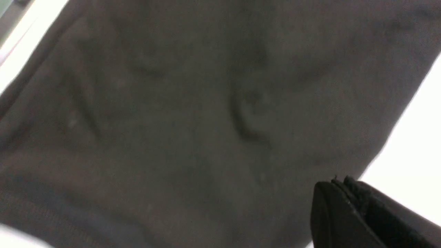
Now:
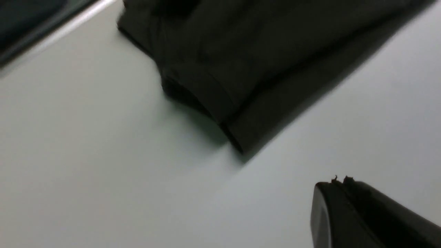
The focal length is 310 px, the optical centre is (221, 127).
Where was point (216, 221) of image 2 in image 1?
out of view
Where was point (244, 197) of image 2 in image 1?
out of view
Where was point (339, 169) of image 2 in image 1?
out of view
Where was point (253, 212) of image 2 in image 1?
out of view
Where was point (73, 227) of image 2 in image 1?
out of view
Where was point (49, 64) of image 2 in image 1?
out of view
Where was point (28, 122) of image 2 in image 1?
out of view
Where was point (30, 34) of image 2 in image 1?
out of view
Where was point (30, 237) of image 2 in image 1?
out of view
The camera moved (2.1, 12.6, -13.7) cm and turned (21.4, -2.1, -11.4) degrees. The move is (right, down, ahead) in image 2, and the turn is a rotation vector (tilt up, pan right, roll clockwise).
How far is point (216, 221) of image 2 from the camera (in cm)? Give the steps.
In image 1: out of view, so can't triangulate
Depth by eye: about 28.2 cm
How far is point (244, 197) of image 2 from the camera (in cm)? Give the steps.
In image 1: out of view, so can't triangulate
Depth by eye: about 29.0 cm
